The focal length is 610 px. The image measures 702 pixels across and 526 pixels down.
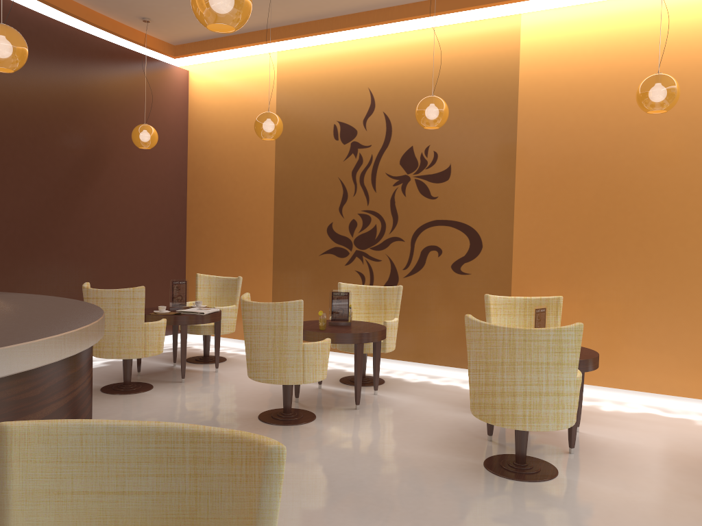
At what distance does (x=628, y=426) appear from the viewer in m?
5.03

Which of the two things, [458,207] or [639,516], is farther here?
[458,207]

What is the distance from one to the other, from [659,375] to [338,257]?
368cm

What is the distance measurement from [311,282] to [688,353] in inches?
164

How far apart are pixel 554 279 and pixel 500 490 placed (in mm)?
3046

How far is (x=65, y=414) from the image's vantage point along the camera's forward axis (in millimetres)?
2443

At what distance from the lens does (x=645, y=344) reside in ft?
19.0

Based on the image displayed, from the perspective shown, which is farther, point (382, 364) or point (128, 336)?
point (382, 364)

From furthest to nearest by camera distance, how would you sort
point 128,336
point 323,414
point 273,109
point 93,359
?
point 273,109
point 93,359
point 128,336
point 323,414

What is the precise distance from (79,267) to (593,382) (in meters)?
5.76

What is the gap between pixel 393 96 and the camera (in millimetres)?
7023

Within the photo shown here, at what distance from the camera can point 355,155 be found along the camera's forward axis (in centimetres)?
728

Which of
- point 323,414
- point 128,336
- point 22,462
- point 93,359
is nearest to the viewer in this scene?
point 22,462

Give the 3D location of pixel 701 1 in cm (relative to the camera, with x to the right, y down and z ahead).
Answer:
(318, -237, 552)

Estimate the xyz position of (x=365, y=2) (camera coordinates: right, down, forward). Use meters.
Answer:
(0.15, -2.76, 6.43)

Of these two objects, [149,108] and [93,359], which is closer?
[93,359]

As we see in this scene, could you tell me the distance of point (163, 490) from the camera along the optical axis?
5.19 ft

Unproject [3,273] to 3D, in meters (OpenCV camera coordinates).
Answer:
(-3.51, 0.11, 6.13)

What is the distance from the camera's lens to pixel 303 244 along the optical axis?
25.1 feet

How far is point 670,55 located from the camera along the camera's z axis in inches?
222

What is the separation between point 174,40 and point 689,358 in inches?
274

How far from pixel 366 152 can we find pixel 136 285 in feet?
11.3

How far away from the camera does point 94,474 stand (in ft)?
5.15
